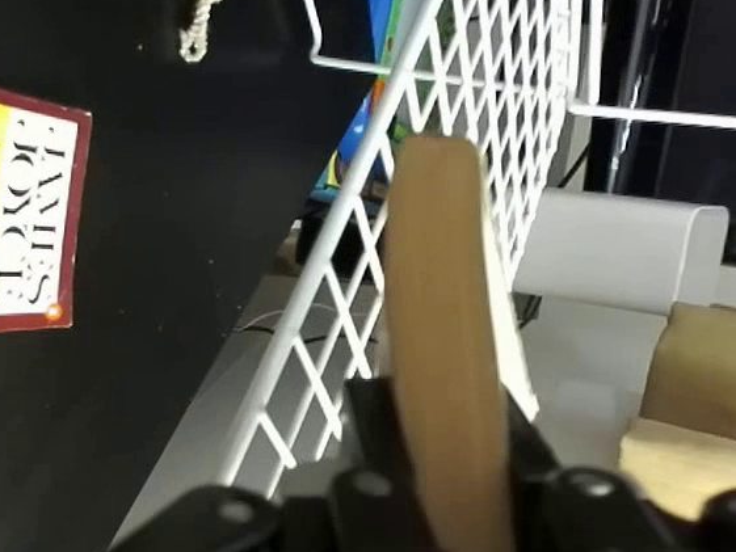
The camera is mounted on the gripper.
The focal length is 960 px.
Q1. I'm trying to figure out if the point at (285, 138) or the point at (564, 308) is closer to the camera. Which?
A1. The point at (285, 138)

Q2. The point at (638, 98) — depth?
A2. About 1086mm

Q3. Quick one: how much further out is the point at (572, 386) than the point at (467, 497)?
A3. About 1037mm

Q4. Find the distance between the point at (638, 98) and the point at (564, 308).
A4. About 357mm

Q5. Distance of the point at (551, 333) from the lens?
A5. About 1301mm

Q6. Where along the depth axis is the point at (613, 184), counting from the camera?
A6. About 1085mm

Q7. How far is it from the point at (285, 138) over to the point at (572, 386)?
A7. About 597mm

